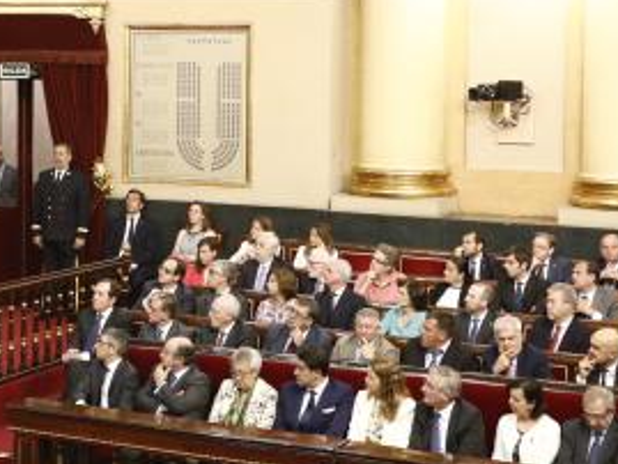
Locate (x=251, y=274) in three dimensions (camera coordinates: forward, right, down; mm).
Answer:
(10945, -394, 283)

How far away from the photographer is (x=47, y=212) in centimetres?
1218

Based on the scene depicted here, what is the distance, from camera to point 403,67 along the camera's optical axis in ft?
39.3

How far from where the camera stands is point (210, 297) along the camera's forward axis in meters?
9.87

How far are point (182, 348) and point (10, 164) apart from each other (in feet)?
19.5

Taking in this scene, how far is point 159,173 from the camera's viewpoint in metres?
12.7

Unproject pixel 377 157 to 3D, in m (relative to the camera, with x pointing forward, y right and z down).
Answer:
(12.13, 0.50, -0.56)

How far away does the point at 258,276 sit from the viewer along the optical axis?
1068 centimetres

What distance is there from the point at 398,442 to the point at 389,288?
2.94m

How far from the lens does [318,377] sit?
7347mm

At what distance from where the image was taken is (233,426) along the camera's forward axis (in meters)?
6.93

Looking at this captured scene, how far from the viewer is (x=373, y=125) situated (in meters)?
12.1

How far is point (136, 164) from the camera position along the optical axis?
41.9 ft

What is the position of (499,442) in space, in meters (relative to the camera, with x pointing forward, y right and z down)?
(6.87, 0.77, 0.86)

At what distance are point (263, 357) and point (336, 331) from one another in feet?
3.72

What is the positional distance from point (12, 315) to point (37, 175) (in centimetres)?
291
